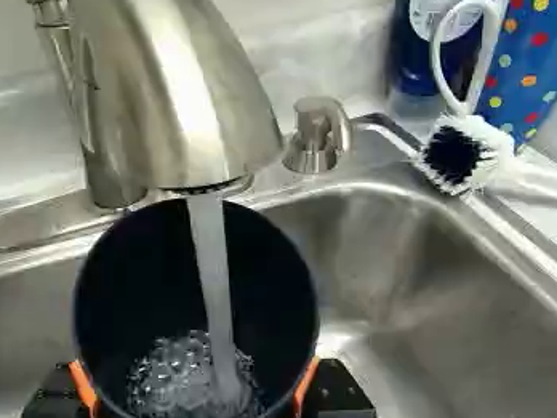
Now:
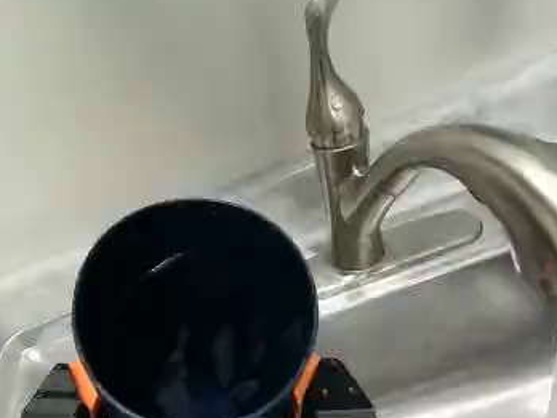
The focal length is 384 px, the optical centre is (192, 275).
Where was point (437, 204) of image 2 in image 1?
hidden
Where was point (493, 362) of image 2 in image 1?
hidden
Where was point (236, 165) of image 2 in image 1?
out of view
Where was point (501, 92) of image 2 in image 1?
[293, 36]
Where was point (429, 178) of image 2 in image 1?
hidden
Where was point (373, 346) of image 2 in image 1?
hidden
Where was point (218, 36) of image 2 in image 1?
out of view
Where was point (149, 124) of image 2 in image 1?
out of view
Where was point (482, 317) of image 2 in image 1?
hidden
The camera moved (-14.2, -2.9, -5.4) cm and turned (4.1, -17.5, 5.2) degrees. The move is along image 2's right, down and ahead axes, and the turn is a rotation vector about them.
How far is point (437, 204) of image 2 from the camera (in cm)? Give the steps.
Match in image 1: hidden, so can't triangulate
Estimated depth ~ 45.3 cm
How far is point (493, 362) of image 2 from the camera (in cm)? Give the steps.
Match in image 1: hidden, so can't triangulate
Estimated depth ~ 47.0 cm
